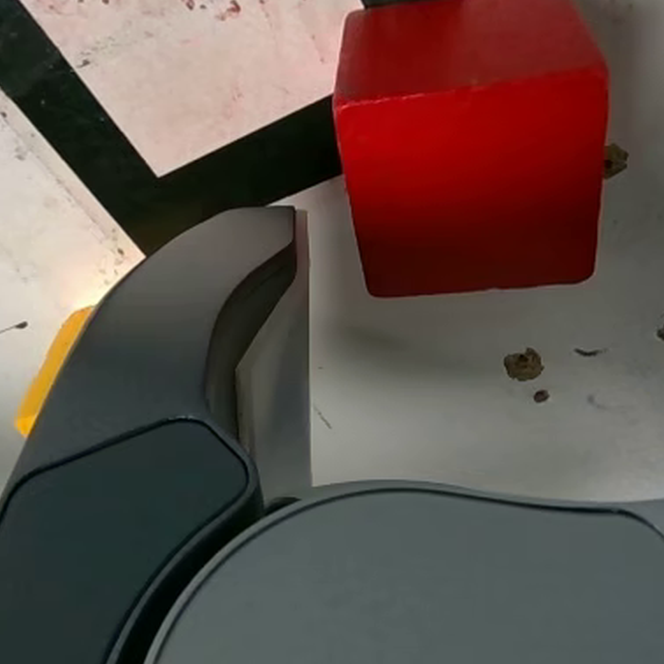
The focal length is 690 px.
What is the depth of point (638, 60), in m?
0.13
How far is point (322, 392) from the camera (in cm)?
20.8
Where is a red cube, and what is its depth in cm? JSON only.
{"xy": [473, 134], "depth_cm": 10.3}
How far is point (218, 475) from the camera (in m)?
0.07
